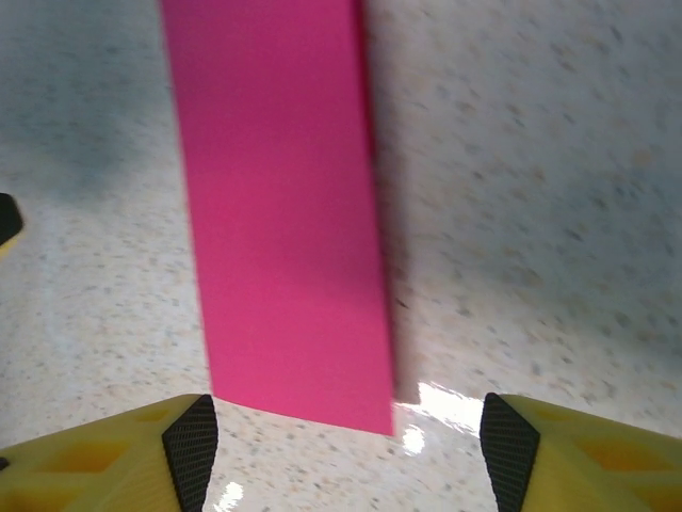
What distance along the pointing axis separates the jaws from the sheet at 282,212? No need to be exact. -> 0.08 meters
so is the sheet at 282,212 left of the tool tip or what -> yes
